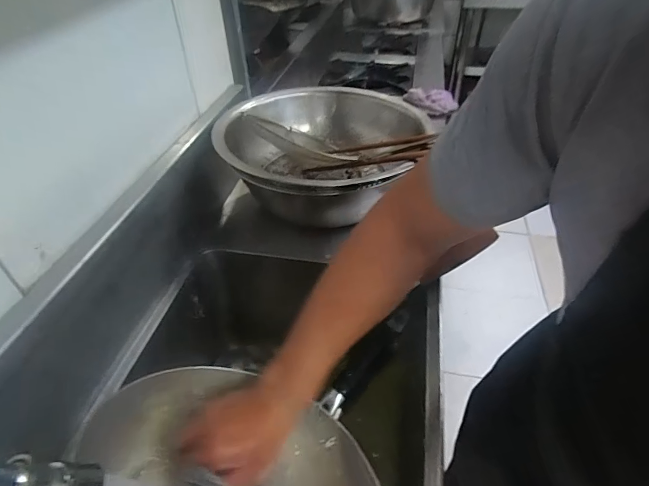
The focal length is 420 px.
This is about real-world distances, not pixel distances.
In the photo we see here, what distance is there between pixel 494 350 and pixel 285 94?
3.728 ft

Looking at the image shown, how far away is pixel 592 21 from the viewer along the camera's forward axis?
0.206 m

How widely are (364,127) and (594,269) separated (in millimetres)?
598

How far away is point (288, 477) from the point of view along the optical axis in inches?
18.43

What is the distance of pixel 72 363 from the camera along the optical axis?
0.444 meters

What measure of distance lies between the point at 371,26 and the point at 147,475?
187.2cm

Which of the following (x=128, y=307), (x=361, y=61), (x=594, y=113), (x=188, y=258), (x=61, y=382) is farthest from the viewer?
(x=361, y=61)

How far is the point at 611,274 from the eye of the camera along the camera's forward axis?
0.825ft

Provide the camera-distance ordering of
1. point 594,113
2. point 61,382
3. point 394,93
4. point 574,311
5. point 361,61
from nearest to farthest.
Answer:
point 594,113 < point 574,311 < point 61,382 < point 394,93 < point 361,61

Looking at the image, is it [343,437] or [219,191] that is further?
[219,191]

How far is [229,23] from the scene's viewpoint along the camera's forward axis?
728mm

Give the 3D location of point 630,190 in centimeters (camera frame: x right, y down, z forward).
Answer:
(15.9, -2.8, 21.7)

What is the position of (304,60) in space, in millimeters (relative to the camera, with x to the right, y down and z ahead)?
(-72, -640, 1457)

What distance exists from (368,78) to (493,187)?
1264 millimetres

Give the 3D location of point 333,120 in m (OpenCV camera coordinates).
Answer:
(0.017, -0.239, 0.807)

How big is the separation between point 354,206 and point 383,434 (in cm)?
35.3

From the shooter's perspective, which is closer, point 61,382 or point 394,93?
point 61,382

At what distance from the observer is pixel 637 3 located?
19.2cm

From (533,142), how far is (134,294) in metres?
0.478

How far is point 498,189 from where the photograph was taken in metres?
0.298

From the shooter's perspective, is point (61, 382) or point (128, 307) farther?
point (128, 307)

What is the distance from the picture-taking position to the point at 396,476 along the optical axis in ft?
1.966

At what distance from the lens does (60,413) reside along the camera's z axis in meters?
0.426
